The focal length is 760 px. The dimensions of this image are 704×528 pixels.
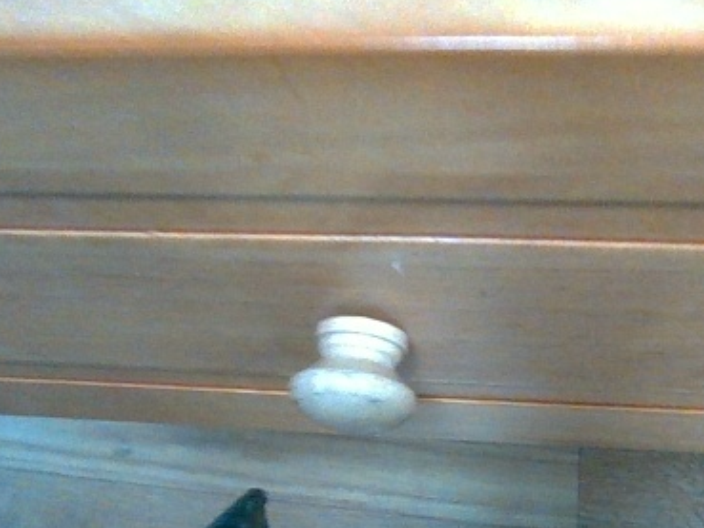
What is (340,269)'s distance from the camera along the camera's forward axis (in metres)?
0.14

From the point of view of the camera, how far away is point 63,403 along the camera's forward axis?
203 millimetres

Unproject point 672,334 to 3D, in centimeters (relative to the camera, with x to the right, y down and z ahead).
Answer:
(6.1, 1.3, 13.9)

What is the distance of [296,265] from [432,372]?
0.05 metres

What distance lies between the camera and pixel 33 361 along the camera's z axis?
0.620ft

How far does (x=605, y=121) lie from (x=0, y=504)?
0.50 metres

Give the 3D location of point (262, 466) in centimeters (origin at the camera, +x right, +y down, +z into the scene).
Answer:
(-5.7, 12.9, 48.1)

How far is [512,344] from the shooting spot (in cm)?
15.1

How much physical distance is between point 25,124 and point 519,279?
0.265 ft

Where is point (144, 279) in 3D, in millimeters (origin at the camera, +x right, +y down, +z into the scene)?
(-39, 3, 149)

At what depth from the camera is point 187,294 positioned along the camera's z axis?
0.499 ft

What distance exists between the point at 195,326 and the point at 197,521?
0.34 metres

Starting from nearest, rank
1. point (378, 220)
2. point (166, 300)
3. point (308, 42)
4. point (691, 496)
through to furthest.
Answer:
1. point (308, 42)
2. point (378, 220)
3. point (166, 300)
4. point (691, 496)

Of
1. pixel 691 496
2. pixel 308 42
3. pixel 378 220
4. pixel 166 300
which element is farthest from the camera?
pixel 691 496

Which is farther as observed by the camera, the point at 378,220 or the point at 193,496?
the point at 193,496

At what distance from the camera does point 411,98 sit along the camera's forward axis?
0.10m

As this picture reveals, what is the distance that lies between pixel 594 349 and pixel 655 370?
0.63 inches

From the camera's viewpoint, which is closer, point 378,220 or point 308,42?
point 308,42

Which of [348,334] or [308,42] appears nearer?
[308,42]

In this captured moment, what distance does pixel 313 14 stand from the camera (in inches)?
3.84

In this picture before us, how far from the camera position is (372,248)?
0.13m

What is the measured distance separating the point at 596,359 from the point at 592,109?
7.0 centimetres

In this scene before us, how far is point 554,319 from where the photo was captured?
140mm
